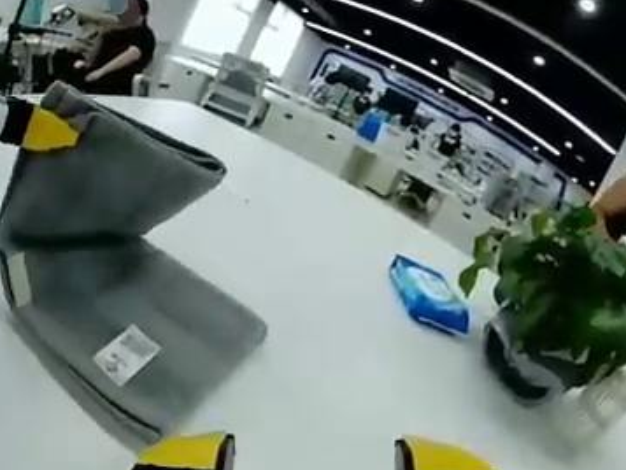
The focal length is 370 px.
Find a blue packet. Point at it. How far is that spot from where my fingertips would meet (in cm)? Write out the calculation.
Where the fingertips would meet: at (338, 412), depth ≈ 12.8 cm
Blue packet: at (430, 302), depth ≈ 54.3 cm
Forward = object depth − fingertip depth = 54.3 − 12.8 = 41.5 cm
Right of the fingertips ≈ 17.6 cm
Down from the fingertips ≈ 0.7 cm
Total distance = √(forward² + right² + down²) = √(41.5² + 17.6² + 0.7²) = 45.1 cm
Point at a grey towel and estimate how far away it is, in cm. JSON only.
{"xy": [88, 284], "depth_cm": 27.8}
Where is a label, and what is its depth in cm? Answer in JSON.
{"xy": [130, 351], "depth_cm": 25.0}
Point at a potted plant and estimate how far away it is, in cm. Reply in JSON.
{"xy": [591, 306], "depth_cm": 37.5}
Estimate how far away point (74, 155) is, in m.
0.216
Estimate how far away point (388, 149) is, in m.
3.092
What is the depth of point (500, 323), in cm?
47.9
